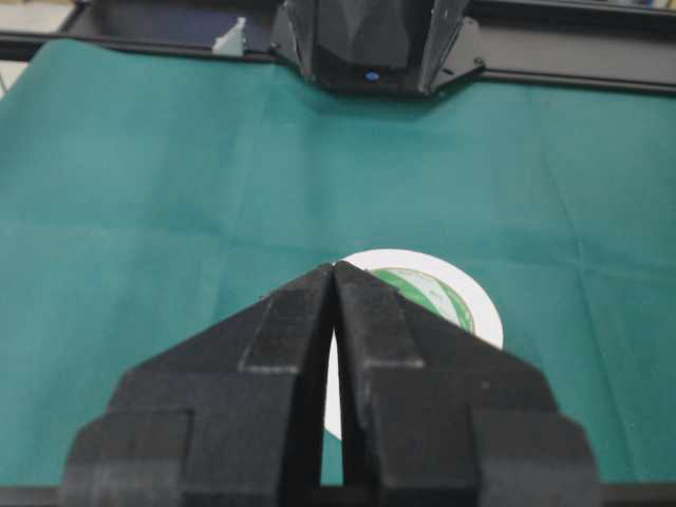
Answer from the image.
What's the distance to the spot at (488, 185) from the camera position? A rough figure will do. Write numbers in words.
=> five hundred seven millimetres
The spot at (150, 392) and the spot at (585, 302): which one is nearer to the camera?
=> the spot at (150, 392)
Which is the more distant of the spot at (536, 179) and the spot at (117, 17)?
=> the spot at (117, 17)
What's the distance from my viewpoint to the spot at (85, 289)? A rough figure will do. Write numbers in words.
=> four hundred twenty-two millimetres
need distance the spot at (536, 179) to the spot at (150, 392)
A rough figure will do. Write numbers in words.
=> four hundred seventy-four millimetres
The spot at (181, 329) — depth? A rough figure will do. Write numbers in words.
=> four hundred two millimetres
